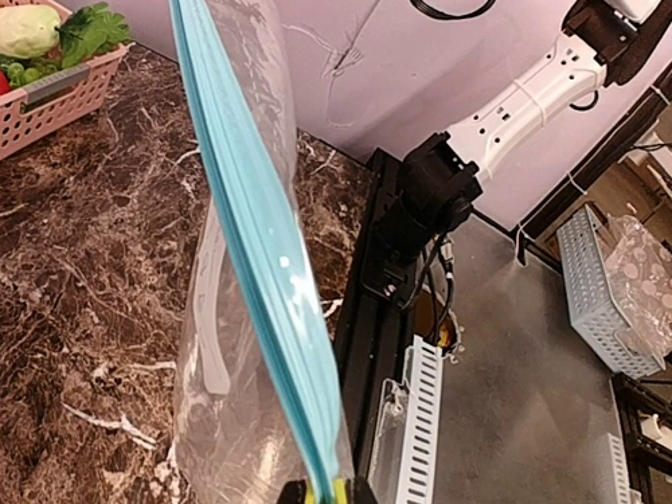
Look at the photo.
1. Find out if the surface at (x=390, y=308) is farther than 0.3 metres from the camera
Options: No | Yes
Yes
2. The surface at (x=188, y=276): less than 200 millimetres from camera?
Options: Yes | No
No
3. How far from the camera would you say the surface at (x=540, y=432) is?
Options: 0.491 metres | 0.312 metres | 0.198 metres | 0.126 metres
0.491 metres
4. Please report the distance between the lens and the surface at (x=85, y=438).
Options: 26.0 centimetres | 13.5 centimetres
26.0 centimetres
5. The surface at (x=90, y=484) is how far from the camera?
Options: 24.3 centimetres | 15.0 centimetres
24.3 centimetres
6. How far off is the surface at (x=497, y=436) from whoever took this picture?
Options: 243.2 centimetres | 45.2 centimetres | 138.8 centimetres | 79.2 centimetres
45.2 centimetres
